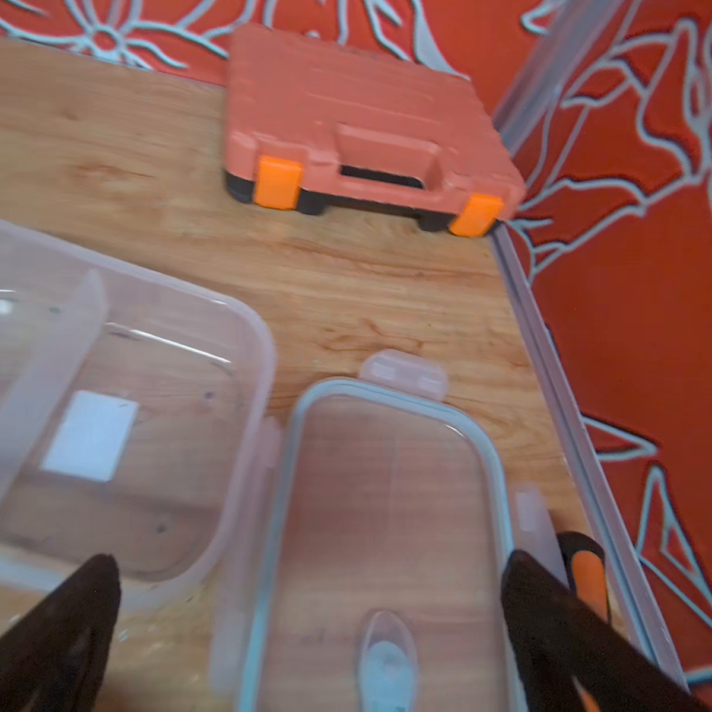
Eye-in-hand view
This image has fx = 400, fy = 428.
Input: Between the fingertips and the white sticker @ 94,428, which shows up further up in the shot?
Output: the white sticker @ 94,428
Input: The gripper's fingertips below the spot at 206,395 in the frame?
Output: yes
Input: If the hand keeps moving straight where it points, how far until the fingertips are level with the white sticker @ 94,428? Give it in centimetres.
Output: approximately 11.9 centimetres
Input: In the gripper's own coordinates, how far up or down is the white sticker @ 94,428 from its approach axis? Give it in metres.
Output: down: 0.051 metres
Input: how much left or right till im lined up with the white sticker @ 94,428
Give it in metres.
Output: left: 0.123 metres
